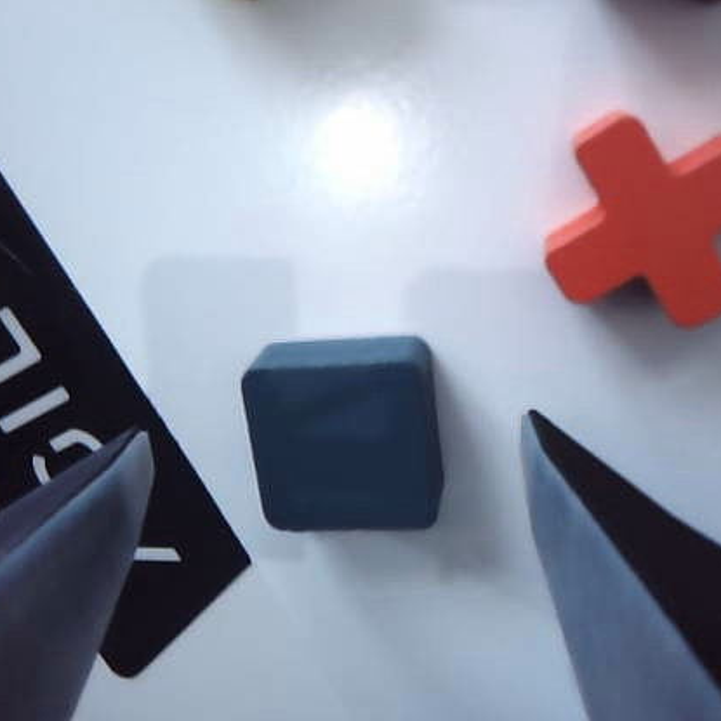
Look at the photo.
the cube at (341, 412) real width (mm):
32
